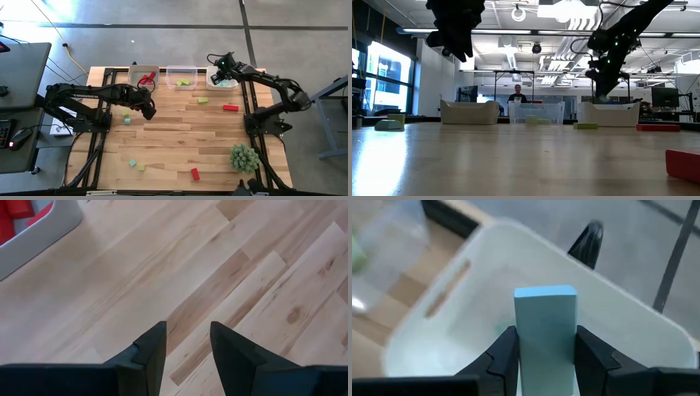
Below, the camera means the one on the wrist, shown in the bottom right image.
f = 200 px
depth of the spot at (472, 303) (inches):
8.5
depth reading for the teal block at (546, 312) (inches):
3.5
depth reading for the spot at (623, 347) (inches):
8.7
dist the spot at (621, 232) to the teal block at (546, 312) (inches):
57.9
